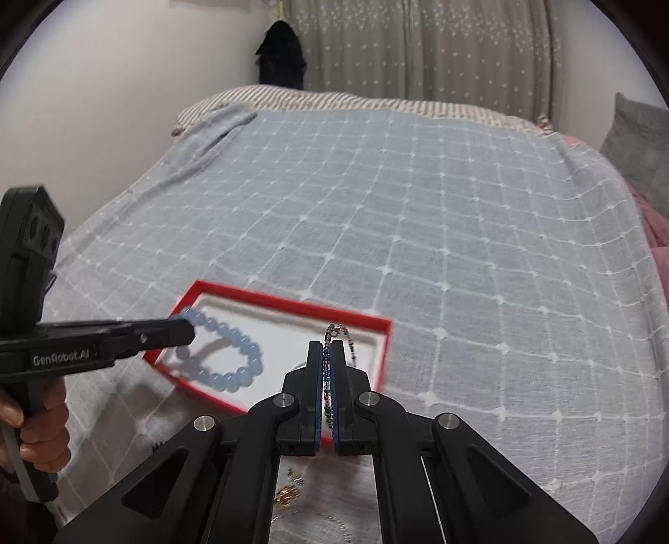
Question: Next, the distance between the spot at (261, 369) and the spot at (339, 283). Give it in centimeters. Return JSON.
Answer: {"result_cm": 13.7}

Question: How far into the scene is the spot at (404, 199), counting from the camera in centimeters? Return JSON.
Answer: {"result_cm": 42.8}

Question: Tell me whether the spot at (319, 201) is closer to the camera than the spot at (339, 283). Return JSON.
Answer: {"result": false}

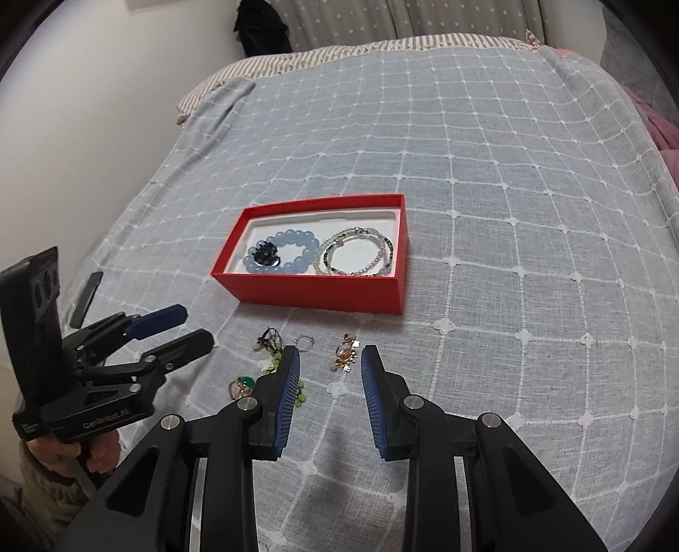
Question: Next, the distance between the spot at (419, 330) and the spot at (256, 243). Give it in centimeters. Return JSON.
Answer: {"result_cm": 17.5}

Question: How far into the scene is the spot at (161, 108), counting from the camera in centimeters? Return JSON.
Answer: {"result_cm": 104.9}

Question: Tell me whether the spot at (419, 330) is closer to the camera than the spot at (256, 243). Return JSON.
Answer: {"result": true}

